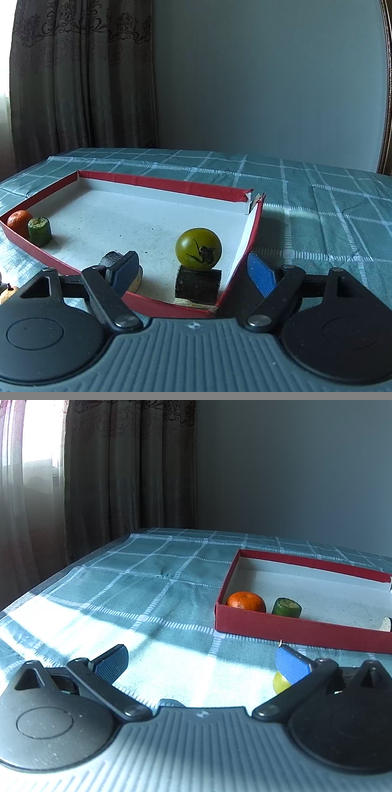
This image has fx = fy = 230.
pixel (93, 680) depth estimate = 0.079 m.
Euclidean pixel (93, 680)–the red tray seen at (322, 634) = 0.205 m.
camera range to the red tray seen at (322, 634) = 0.197 m.
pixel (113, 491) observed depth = 0.739 m.
